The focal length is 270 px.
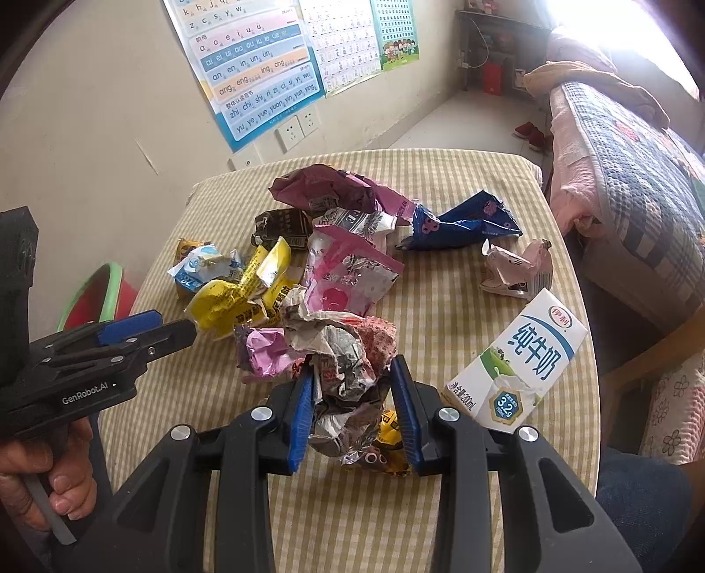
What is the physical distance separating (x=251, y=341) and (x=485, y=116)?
1813 millimetres

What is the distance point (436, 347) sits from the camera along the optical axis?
197 mm

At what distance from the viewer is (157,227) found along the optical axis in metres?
0.506

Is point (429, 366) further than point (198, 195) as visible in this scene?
No

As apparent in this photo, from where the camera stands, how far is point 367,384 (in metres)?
0.109

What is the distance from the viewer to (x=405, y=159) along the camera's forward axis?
328mm

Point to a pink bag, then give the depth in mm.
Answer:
[348, 273], 214 mm

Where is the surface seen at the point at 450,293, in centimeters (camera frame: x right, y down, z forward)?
(8.2, -0.3, 21.8)

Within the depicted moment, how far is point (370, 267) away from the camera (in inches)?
8.23

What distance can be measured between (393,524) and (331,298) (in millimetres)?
179

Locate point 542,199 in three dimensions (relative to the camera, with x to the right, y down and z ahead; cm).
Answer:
(23.0, -11.8, 25.4)

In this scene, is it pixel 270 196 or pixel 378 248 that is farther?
pixel 270 196

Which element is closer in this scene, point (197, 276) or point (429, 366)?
point (429, 366)

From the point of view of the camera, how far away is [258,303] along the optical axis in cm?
20.7

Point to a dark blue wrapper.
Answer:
[462,220]

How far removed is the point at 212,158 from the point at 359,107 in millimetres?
636

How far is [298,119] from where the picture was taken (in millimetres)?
695

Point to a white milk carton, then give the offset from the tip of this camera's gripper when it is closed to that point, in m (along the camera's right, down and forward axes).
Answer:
(524, 366), offset (0.105, 0.006, 0.010)

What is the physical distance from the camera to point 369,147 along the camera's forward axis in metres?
1.045

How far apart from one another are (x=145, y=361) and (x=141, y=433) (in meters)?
0.180
